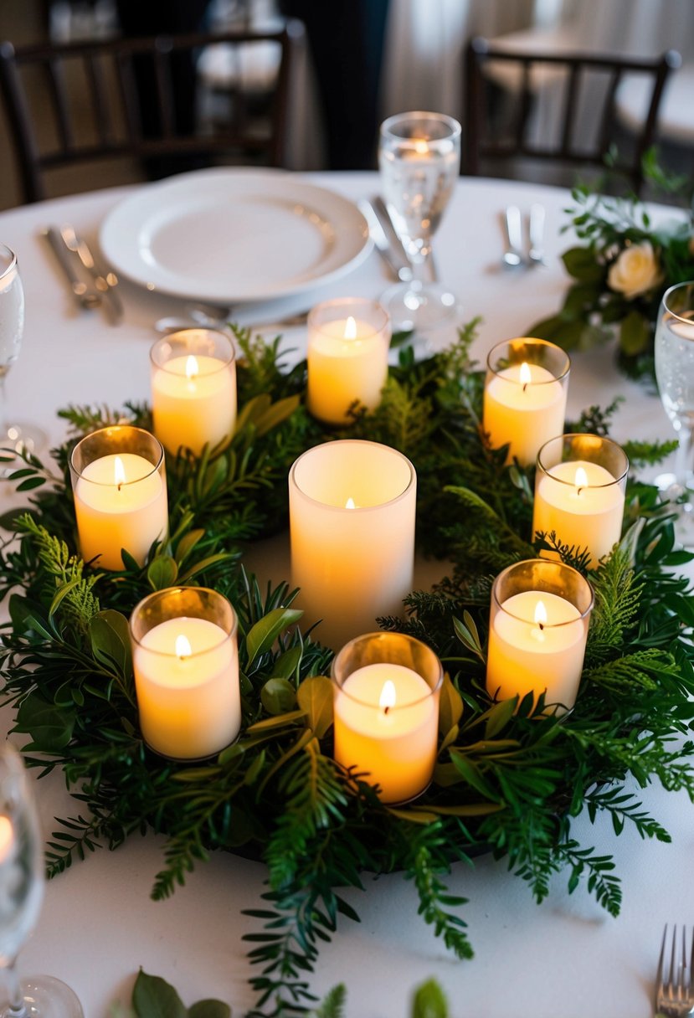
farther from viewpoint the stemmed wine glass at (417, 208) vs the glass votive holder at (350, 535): the stemmed wine glass
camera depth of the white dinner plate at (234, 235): 162.9 cm
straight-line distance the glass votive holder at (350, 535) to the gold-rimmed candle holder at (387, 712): 15.9 cm
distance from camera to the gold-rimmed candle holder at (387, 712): 103.4 cm
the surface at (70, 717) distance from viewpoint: 110.2 cm
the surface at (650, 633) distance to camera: 116.8 cm
